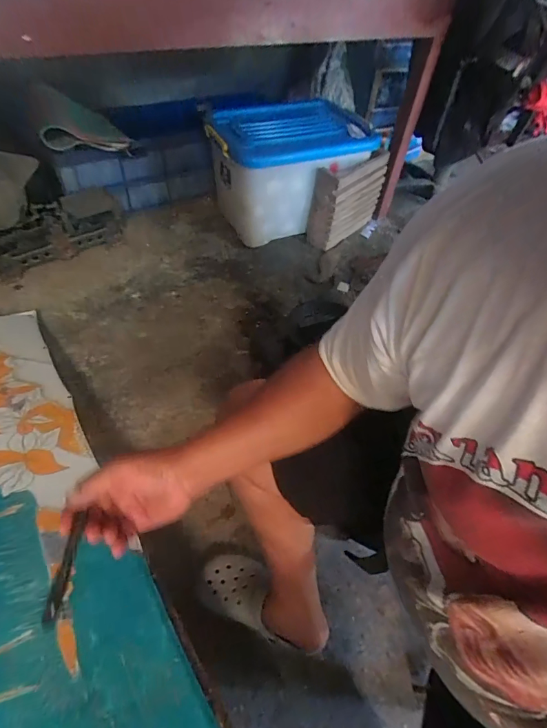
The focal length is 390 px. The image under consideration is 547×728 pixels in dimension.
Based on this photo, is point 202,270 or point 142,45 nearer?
point 142,45

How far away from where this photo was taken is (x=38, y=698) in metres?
0.480

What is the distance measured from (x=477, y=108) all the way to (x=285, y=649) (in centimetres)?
159.7

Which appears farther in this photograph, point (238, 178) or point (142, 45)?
point (238, 178)

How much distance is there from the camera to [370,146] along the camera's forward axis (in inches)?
54.10

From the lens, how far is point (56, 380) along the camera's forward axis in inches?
37.57

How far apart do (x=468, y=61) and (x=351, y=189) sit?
0.459m

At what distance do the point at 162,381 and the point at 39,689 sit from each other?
28.49 inches

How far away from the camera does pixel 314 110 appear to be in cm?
147.7

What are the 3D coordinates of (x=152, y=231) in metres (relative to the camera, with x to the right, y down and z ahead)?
(-0.462, -0.507, 1.496)

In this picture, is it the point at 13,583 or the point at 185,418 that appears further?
the point at 185,418

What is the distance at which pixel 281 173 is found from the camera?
4.118 ft

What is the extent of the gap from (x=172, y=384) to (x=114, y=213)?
29.80 inches

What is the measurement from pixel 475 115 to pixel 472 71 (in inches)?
5.99

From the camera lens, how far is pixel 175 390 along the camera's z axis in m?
1.091

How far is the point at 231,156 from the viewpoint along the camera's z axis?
1.230m

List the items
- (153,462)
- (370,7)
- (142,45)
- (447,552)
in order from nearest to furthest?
(447,552) < (153,462) < (142,45) < (370,7)

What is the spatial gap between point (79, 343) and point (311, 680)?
39.63 inches

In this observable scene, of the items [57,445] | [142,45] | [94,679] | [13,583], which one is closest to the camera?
[94,679]

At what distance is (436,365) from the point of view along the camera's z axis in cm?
24.3

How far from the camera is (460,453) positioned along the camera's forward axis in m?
0.247

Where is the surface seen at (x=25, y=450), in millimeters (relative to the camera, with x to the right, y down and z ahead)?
(-486, 170, 769)

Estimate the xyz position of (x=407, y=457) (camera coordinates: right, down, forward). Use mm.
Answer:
(129, 90, 377)
